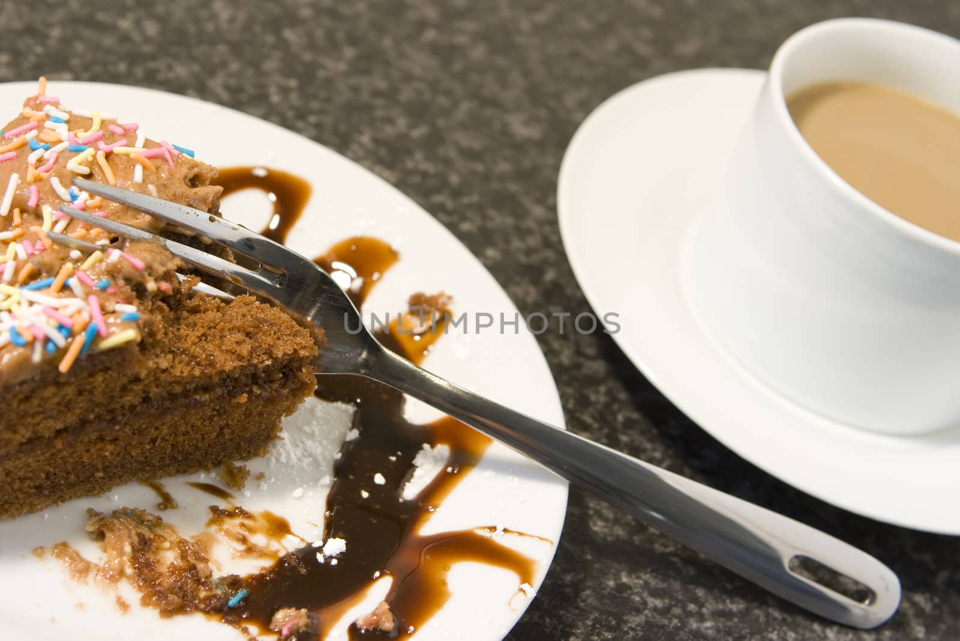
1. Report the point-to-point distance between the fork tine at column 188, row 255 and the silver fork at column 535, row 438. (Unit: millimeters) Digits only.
72
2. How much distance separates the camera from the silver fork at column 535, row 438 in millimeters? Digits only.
219
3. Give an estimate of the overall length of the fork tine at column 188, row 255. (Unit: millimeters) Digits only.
43
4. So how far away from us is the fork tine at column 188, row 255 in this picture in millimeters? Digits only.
209
